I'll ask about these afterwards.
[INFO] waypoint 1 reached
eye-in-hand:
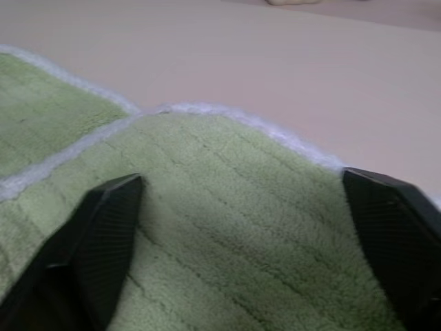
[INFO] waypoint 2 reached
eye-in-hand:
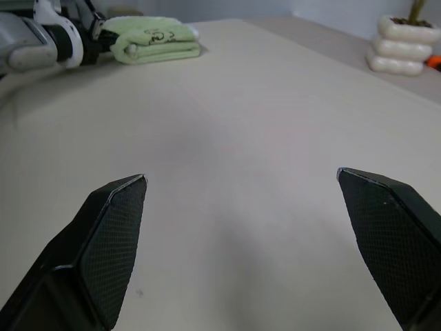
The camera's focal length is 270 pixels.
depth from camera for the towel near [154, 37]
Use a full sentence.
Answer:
Seen from the camera, the towel near [154, 37] lies at a depth of 451 mm.
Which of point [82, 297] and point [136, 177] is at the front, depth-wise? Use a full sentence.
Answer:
In the depth comparison of point [82, 297] and point [136, 177], the closer one is point [82, 297].
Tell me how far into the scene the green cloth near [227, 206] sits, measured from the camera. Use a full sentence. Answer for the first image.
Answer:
The distance between the lens and the green cloth near [227, 206] is 95 mm.
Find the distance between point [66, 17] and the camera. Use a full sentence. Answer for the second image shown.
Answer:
The distance between the lens and point [66, 17] is 379 mm.
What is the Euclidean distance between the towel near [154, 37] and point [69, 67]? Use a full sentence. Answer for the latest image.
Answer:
The distance from the towel near [154, 37] to point [69, 67] is 143 mm.
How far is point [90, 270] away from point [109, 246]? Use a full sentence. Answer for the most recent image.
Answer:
Taking depth into account, point [90, 270] and point [109, 246] are 9 mm apart.
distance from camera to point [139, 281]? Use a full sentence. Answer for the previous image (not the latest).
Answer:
The estimated depth of point [139, 281] from the camera is 79 mm.
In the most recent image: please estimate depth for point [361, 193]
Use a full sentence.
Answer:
Point [361, 193] sits 85 mm from the camera.
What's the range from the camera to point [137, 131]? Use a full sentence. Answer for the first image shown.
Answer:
Point [137, 131] lies at roughly 121 mm from the camera.
